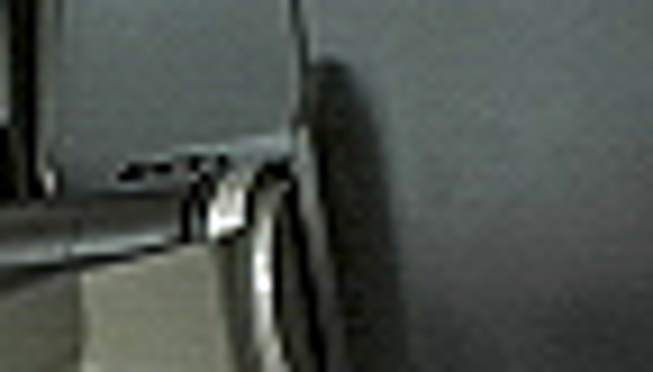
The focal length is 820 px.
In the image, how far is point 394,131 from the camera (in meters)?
0.402

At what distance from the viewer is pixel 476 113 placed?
39.3 cm

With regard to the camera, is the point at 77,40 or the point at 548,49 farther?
the point at 77,40

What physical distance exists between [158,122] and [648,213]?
0.889ft

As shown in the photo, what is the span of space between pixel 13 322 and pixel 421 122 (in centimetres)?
22.6

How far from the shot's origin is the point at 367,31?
1.354ft

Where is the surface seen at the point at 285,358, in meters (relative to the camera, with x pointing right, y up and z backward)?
(-0.016, -0.069, -0.341)

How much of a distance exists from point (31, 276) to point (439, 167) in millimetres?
205

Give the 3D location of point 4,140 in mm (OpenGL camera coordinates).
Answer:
(-191, 27, -487)

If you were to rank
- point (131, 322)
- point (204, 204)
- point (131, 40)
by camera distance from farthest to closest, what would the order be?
point (131, 40) > point (204, 204) > point (131, 322)

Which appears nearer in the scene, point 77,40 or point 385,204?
point 385,204

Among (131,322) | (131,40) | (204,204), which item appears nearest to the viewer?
(131,322)

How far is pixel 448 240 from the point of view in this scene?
389 millimetres

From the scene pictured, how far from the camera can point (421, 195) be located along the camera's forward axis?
15.52 inches

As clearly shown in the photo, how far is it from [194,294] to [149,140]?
19.5 centimetres

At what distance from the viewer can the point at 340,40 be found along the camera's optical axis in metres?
0.416

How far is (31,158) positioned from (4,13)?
0.300ft

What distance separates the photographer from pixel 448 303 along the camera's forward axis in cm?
38.6

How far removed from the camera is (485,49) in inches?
15.55

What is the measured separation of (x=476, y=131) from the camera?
0.392 meters

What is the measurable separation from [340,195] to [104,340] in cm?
15.6

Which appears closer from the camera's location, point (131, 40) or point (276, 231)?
point (276, 231)

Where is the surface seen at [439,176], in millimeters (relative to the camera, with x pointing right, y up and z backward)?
(54, 5, -394)
